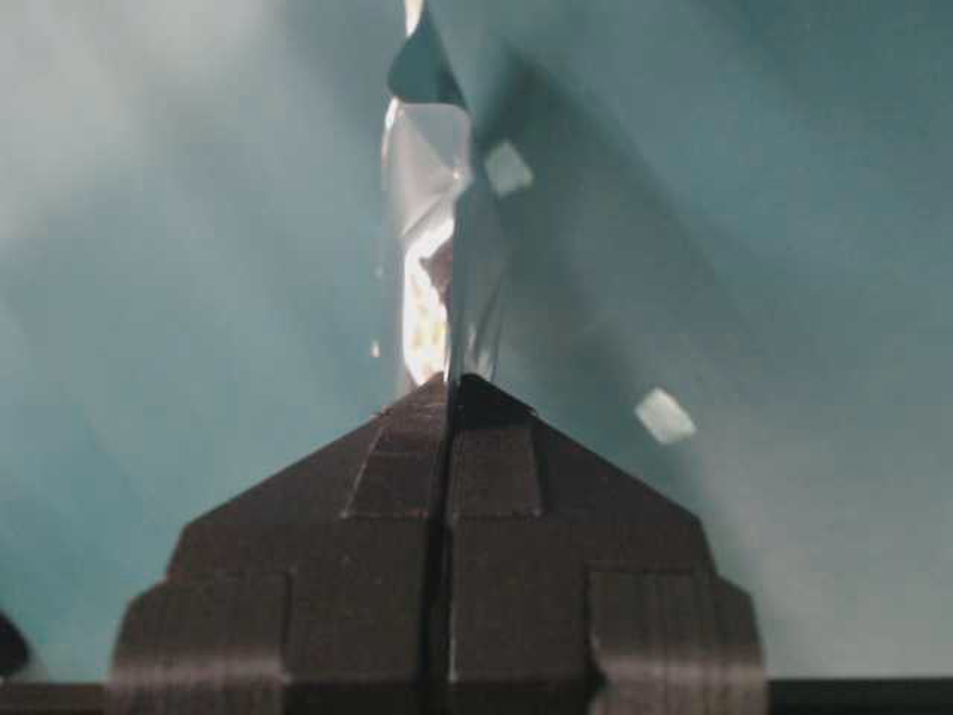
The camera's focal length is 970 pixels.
The white scrap — real length? Use centimeters. No need to be exact.
2 cm
